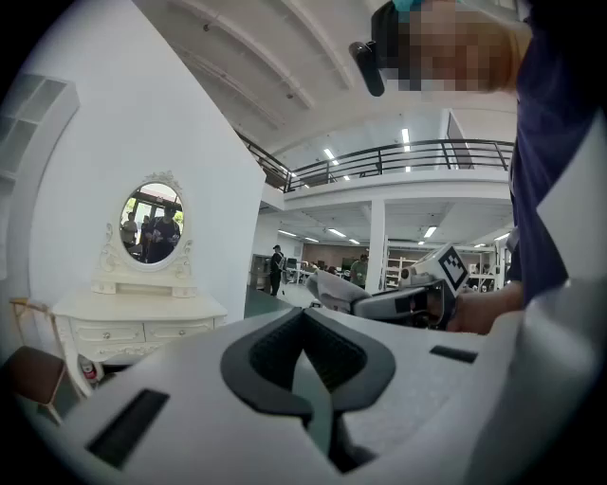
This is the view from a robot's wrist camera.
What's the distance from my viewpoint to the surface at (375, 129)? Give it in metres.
It's about 3.579 m away.
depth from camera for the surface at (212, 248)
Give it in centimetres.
Around 106.9 cm.
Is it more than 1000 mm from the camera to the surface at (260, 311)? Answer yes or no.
Yes.
